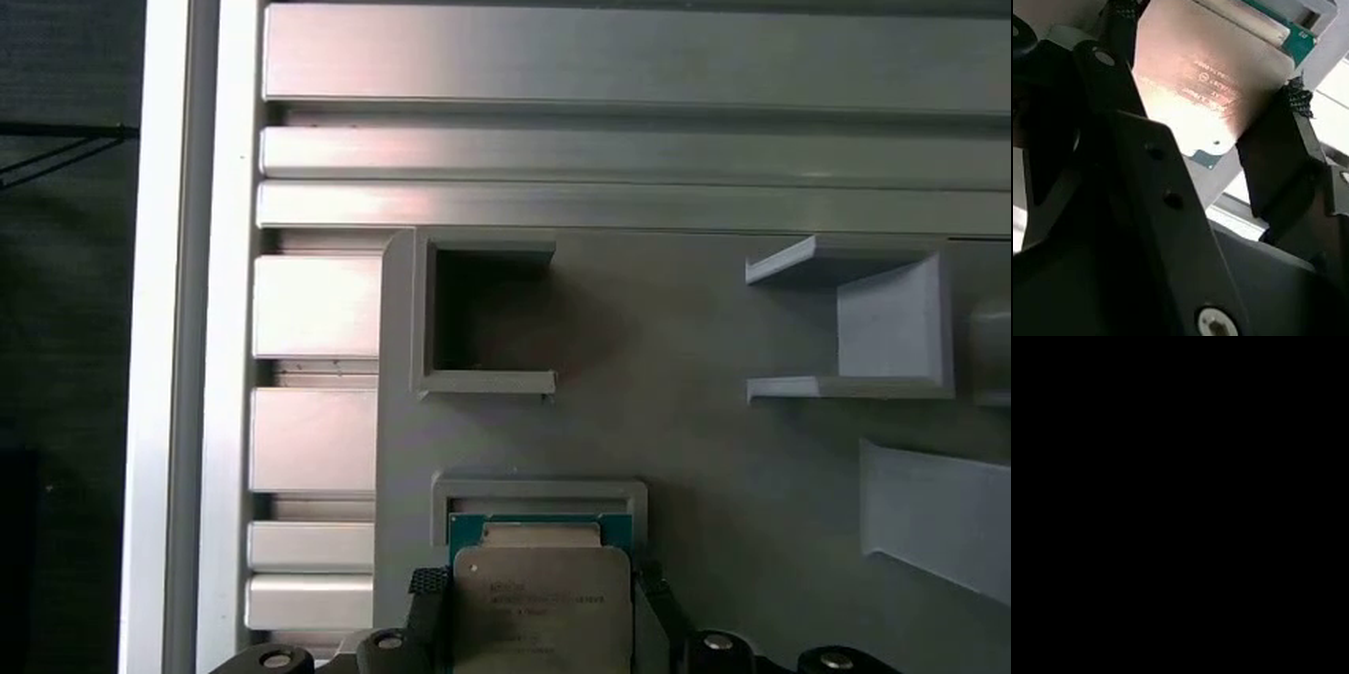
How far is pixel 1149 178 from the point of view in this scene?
8.1 cm

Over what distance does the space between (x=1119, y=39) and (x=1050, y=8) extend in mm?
51

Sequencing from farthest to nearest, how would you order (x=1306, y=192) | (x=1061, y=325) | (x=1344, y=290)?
(x=1306, y=192) > (x=1344, y=290) > (x=1061, y=325)

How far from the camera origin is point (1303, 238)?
111mm

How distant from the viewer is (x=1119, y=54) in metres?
0.118

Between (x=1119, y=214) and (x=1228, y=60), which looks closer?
(x=1119, y=214)

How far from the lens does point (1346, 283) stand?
3.44 inches

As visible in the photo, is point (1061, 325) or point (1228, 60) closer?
point (1061, 325)

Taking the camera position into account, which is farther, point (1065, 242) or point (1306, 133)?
point (1306, 133)

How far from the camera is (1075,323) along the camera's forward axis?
67 mm

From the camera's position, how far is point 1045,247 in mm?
76

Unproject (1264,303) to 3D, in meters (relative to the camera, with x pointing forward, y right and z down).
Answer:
(0.082, 0.012, 0.019)

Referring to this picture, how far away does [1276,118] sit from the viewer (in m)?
0.143

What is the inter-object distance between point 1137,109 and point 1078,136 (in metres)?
0.012

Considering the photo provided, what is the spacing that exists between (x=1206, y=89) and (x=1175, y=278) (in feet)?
0.272

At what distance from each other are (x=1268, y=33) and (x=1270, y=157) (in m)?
0.032

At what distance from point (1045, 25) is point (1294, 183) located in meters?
0.093

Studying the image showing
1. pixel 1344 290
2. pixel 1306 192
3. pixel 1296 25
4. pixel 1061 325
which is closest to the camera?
pixel 1061 325

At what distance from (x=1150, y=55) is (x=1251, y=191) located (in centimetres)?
4.4

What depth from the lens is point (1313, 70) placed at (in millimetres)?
176

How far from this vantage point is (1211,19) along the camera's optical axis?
13.5 cm

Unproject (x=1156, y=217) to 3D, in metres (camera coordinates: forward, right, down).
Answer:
(0.075, -0.003, 0.007)

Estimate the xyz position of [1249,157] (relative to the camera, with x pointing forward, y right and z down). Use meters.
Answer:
(0.151, 0.019, -0.003)
